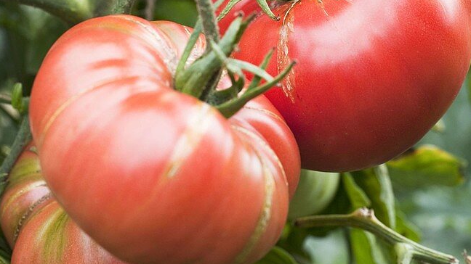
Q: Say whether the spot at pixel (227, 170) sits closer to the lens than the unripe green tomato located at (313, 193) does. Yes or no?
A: Yes.
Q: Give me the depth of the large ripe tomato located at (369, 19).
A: 36.9cm.
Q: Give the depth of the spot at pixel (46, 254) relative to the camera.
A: 36.4cm.
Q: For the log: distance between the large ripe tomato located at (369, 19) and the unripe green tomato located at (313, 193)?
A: 13.1cm.
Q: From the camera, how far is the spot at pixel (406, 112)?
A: 37.1cm.
